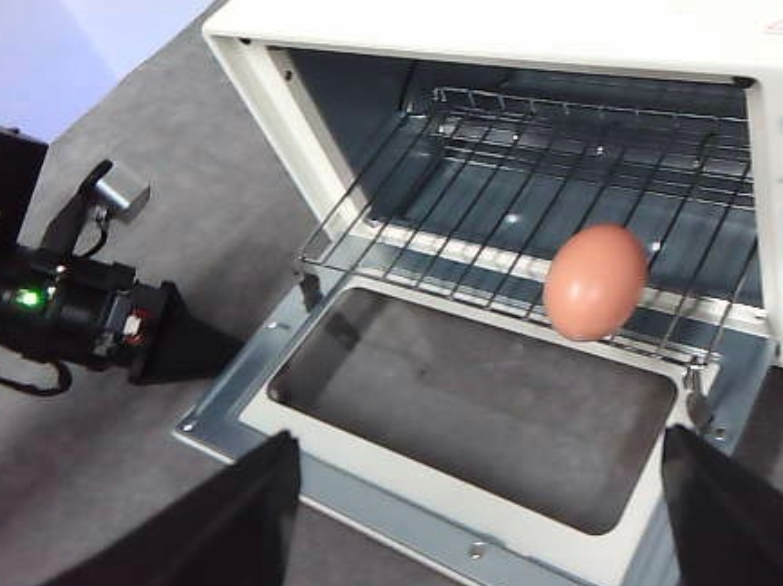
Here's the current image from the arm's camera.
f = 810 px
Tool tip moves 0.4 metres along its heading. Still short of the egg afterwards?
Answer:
No
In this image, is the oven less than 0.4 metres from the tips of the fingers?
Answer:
Yes
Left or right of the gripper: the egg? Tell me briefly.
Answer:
The lateral correction needed for the egg is to the right.
